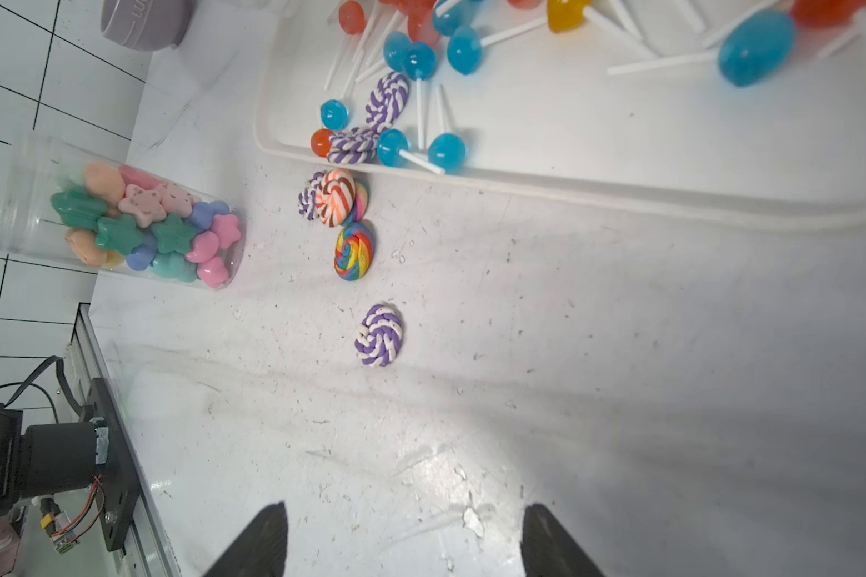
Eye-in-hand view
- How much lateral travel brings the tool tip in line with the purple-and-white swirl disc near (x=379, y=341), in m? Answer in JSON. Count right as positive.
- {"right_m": -0.012}
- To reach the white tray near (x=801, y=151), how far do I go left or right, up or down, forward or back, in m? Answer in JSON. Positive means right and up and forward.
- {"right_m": 0.095, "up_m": 0.080, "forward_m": 0.034}
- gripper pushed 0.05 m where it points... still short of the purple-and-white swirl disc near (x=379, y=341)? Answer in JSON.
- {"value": true}
